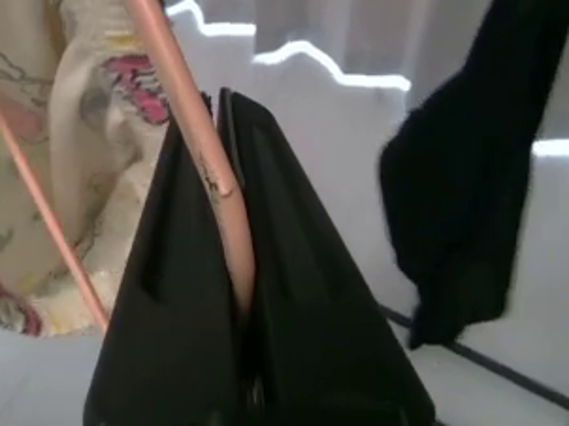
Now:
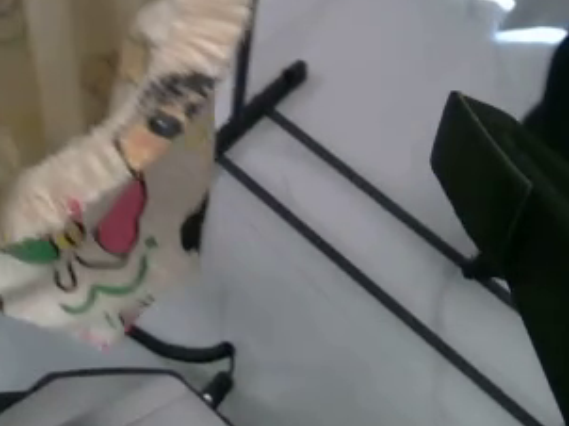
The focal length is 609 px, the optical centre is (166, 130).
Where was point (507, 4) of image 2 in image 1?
[406, 86]
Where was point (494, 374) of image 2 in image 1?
out of view
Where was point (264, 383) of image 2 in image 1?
out of view
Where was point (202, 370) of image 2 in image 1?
out of view
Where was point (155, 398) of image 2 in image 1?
out of view
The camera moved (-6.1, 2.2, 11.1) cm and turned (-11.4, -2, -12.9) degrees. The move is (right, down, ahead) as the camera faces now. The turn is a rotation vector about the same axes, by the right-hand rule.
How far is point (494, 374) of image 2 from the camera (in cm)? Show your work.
Match in image 1: out of view, so can't triangulate
Estimated depth ≈ 95.7 cm
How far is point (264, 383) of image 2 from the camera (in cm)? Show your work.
Match in image 1: out of view, so can't triangulate
Estimated depth ≈ 96.4 cm
